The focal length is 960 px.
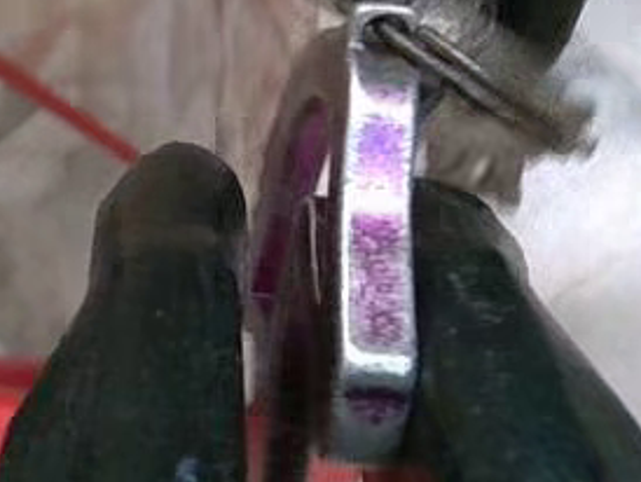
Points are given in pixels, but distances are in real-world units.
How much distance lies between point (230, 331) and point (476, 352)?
0.017m

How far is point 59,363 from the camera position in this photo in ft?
0.222

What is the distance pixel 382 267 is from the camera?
0.072 m

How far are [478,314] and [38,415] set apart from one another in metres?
0.032

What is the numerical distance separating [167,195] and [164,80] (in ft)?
1.443

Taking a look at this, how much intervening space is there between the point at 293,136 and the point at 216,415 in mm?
35

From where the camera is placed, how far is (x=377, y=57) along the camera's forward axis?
80mm

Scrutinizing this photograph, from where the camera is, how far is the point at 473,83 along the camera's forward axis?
9.1 centimetres

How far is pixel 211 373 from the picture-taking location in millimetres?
65

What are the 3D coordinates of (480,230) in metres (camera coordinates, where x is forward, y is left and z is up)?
(0.081, -0.013, 0.001)

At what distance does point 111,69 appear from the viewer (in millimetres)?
453

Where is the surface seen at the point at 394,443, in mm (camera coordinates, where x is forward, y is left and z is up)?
(69, -5, -14)

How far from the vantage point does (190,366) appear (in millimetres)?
64

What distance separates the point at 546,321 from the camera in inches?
2.93

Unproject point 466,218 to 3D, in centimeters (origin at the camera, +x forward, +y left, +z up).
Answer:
(8.2, -1.2, 0.2)

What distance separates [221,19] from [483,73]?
19.83 inches

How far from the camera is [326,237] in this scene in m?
0.074
